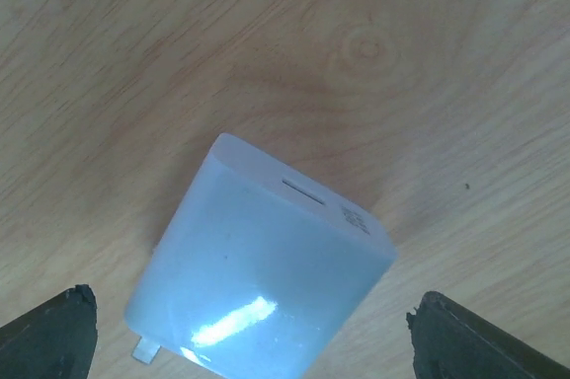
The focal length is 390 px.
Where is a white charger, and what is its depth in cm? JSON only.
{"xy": [267, 259], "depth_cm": 8.7}
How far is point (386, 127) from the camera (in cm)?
10.5
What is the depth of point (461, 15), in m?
0.095
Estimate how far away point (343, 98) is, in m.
0.103
